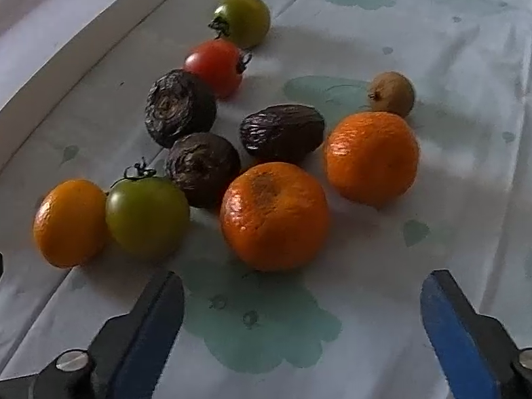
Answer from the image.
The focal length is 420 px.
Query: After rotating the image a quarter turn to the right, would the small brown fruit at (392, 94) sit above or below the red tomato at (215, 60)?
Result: below
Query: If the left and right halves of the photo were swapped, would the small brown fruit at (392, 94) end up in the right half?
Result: no
